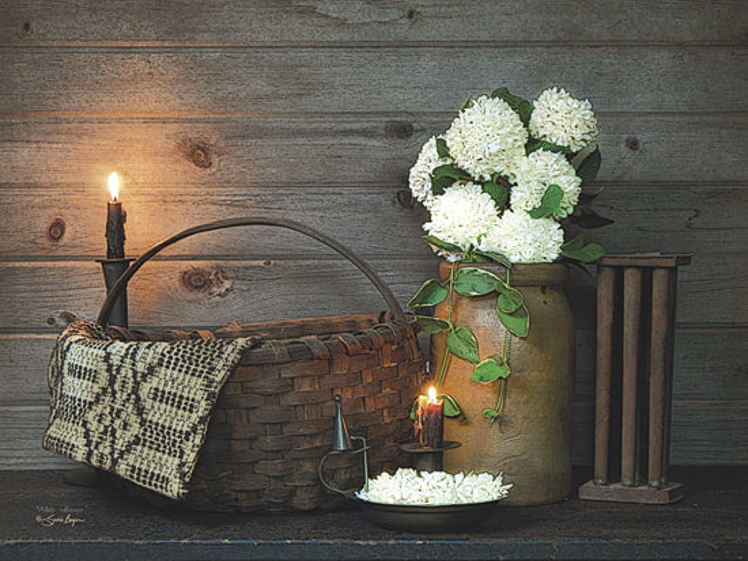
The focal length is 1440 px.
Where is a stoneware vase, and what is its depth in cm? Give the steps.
Pixel: (527, 387)
Endpoints: (513, 268), (518, 504)
Size in pixels = √((518 - 513)² + (504 - 268)²) = 236 px
Real size ≈ 26.2 cm
Depth = focal length · real size / size in pixels = 1440 · 26.2 / 236 = 159.9 cm
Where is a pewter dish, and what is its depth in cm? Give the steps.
Pixel: (427, 516)
Endpoints: (363, 512), (490, 515)
Size in pixels = √((490 - 363)² + (515 - 512)²) = 127 px
Real size ≈ 12.9 cm
Depth = focal length · real size / size in pixels = 1440 · 12.9 / 127 = 146.3 cm
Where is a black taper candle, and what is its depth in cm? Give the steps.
Pixel: (116, 230)
Endpoints: (114, 258), (116, 201)
Size in pixels = √((116 - 114)² + (258 - 201)²) = 57 px
Real size ≈ 6.9 cm
Depth = focal length · real size / size in pixels = 1440 · 6.9 / 57 = 174.3 cm
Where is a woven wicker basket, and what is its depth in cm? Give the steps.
Pixel: (299, 398)
Endpoints: (182, 501), (400, 309)
Size in pixels = √((400 - 182)² + (501 - 309)²) = 290 px
Real size ≈ 30.9 cm
Depth = focal length · real size / size in pixels = 1440 · 30.9 / 290 = 153.4 cm
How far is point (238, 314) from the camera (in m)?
1.837
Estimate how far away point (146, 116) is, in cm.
182.8
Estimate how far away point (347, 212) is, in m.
1.832
